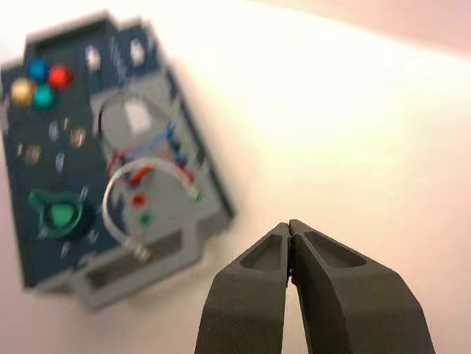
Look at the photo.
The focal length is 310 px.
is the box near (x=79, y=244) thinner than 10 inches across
Yes
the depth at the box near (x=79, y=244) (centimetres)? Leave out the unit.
31.6
